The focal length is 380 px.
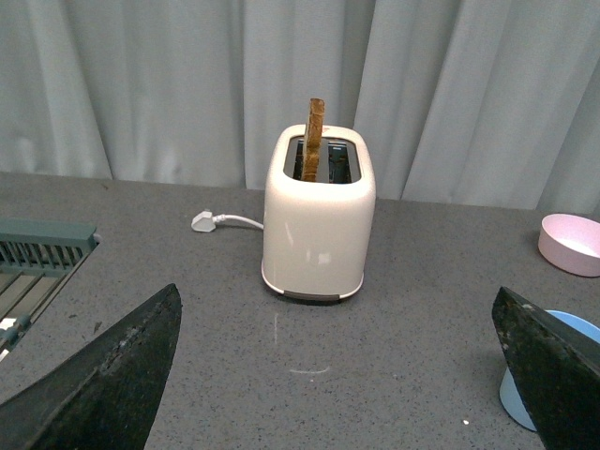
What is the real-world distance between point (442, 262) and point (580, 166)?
0.35 meters

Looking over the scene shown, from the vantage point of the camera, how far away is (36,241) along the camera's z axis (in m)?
0.58

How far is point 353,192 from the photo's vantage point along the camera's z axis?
1.323 ft

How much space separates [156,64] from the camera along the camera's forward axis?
0.63m

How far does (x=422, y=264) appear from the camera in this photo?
564mm

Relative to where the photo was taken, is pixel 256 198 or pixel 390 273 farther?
pixel 256 198

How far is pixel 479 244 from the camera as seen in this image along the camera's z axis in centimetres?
61.9

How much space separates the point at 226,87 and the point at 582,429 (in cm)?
65.8

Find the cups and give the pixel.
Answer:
(517,404)

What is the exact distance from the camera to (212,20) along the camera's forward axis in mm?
579

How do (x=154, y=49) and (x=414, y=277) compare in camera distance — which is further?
(x=154, y=49)

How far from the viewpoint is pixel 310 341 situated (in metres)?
0.43

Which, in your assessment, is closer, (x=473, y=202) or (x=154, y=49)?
(x=154, y=49)

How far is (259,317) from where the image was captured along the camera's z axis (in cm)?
45.8

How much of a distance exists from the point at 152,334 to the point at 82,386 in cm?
1.9

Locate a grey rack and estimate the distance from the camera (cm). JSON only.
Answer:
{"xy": [37, 258], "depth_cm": 60.1}

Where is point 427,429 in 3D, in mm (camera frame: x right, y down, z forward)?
(122, 190, 353)

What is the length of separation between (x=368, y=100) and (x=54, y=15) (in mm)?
511

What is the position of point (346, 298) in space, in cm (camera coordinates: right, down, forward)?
(6.2, 9.0, 49.5)
